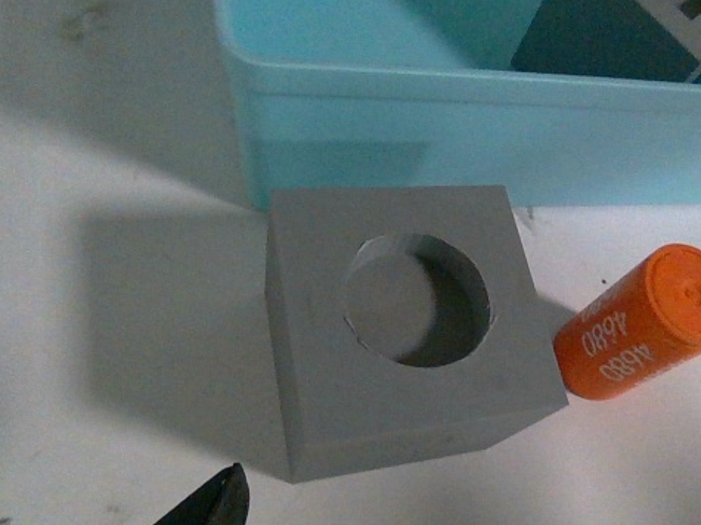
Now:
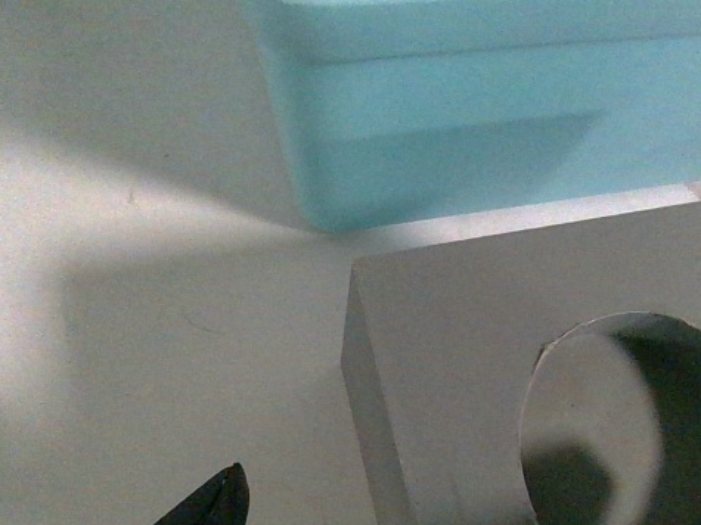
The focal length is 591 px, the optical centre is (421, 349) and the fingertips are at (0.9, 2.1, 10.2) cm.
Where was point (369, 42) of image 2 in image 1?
[290, 85]
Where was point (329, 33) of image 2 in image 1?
[268, 79]
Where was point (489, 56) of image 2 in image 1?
[361, 102]
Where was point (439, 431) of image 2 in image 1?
[303, 271]
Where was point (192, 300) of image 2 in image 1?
[168, 243]
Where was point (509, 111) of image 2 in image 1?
[374, 136]
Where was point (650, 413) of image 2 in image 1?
[431, 300]
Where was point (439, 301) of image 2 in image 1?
[312, 210]
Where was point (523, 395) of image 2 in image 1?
[351, 259]
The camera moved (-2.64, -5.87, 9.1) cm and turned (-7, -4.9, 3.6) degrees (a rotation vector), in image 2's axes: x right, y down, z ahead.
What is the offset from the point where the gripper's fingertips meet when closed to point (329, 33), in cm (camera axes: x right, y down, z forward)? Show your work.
Match in image 1: (268, 79)
Lens distortion: small, but there's too little parallax to triangulate reliably
Estimated depth ~ 9.5 cm
Right of the camera = (x - centre x) * depth / focal length = (329 - 421) * 9.5 / 591 = -1.5 cm
Down from the camera = (y - centre y) * depth / focal length = (33 - 349) * 9.5 / 591 = -5.1 cm
Offset = (right, down, depth) - fingertips = (-1.5, -5.1, 9.5) - (0.9, 2.1, 10.2) = (-2.4, -7.2, -0.7) cm
Between the fingers? no
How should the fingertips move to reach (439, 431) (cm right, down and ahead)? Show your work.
Match in image 1: (303, 271)
Lens distortion: small
Corrected for the turn = (303, 271) rotated by (7, 4.9, -3.6) degrees = (346, 204)
Parallax in y = 204 - 431 = -227 px
Pixels from centre = 204 - 349 = -145 px
Depth = (focal length * move down - pixels from centre * move ahead) / parallax = (591 * (-5.87) - (-145) * 9.1) / (-227) = (-3469.17 - (-1319.5)) / (-227) = -2149.67 / (-227) = 9.5 cm
Right of the camera = (x - centre x) * depth / focal length = (439 - 421) * 9.5 / 591 = 0.3 cm
Down from the camera = (y - centre y) * depth / focal length = (431 - 349) * 9.5 / 591 = 1.3 cm
Offset = (right, down, depth) - fingertips = (0.3, 1.3, 9.5) - (0.9, 2.1, 10.2) = (-0.6, -0.8, -0.7) cm
Between the fingers? maybe
